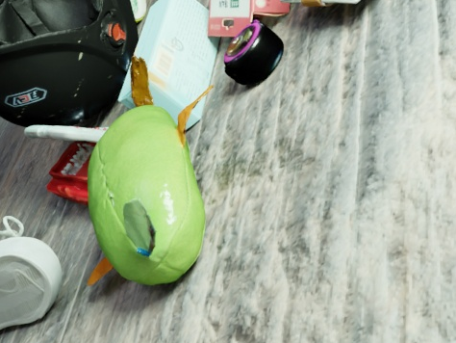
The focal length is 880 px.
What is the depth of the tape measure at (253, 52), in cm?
84.2
